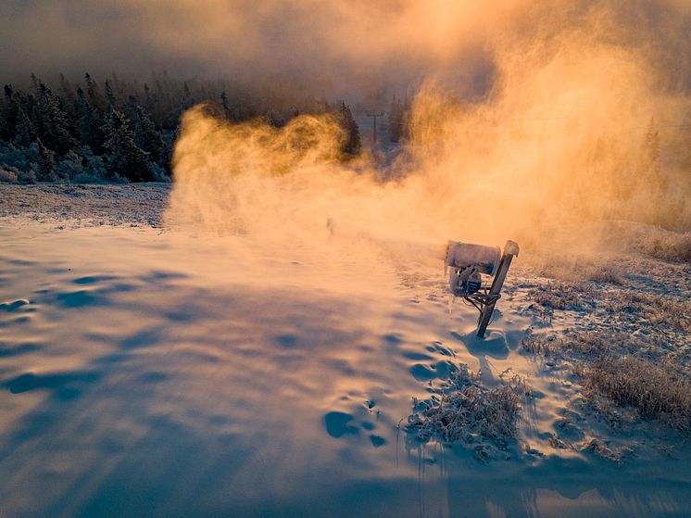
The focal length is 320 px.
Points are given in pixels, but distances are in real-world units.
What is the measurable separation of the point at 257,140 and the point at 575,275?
2705 centimetres

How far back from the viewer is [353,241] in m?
10.1

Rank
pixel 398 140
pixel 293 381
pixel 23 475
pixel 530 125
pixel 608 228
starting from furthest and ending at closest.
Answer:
pixel 398 140
pixel 530 125
pixel 608 228
pixel 293 381
pixel 23 475

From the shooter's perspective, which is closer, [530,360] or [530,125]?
[530,360]

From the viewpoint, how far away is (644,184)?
4353 cm

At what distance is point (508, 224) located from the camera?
1489 centimetres

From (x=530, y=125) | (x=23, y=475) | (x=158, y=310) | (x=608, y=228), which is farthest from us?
(x=530, y=125)

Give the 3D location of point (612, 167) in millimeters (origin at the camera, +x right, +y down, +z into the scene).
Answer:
(40406, -13866, 47781)

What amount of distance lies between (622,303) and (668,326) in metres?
0.87

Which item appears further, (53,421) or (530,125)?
(530,125)

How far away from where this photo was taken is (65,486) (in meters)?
2.22

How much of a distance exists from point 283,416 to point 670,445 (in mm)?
3806

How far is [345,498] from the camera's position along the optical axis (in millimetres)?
2459

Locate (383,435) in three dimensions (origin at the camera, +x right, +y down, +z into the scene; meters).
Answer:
(0.36, 1.68, 3.01)

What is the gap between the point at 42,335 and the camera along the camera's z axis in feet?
11.6

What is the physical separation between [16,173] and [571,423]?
2739cm

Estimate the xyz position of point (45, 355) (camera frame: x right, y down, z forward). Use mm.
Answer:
(-3115, 1001, 3285)

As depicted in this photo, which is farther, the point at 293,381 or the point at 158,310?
the point at 158,310

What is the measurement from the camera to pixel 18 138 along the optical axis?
32.5 meters

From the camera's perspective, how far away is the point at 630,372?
3.98 m

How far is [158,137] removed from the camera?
3231 cm

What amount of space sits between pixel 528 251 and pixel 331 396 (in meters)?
10.4

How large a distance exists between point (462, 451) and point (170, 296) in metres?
4.24
